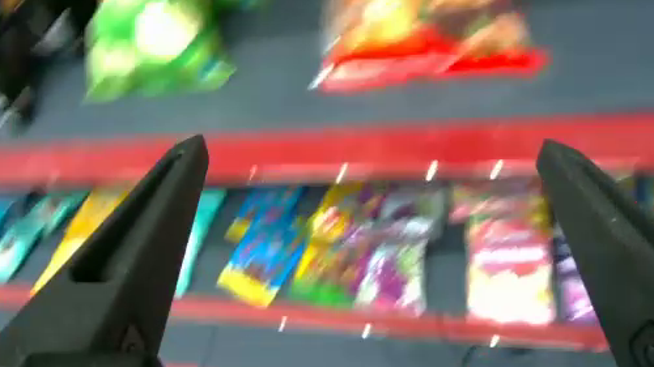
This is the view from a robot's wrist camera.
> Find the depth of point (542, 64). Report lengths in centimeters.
It's roughly 32.6 centimeters from the lens.
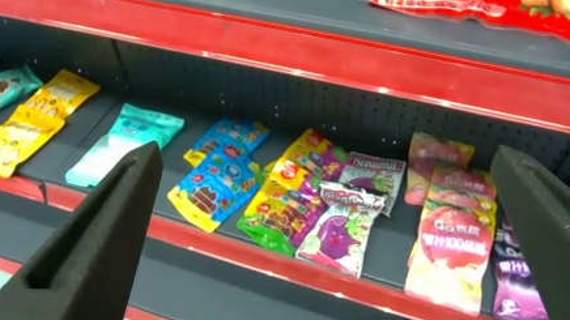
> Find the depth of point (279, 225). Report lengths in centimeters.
It's roughly 68.1 centimeters from the lens.
